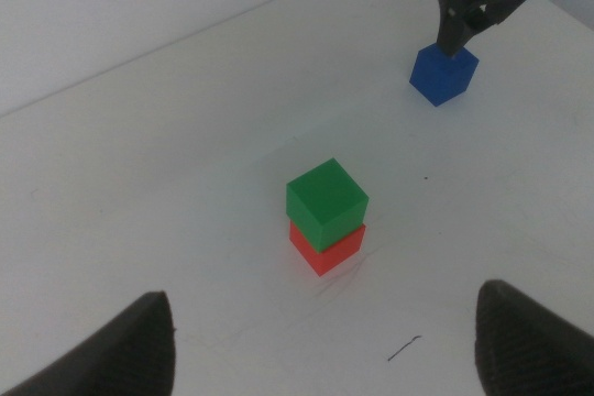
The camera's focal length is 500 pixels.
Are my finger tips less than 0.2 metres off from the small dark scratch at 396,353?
no
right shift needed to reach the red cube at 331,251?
yes
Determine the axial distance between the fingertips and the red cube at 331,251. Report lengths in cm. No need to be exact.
30 centimetres
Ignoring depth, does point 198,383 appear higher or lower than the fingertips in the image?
lower
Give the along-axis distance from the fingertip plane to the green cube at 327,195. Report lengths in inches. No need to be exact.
11 inches
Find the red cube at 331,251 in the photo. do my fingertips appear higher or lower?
lower
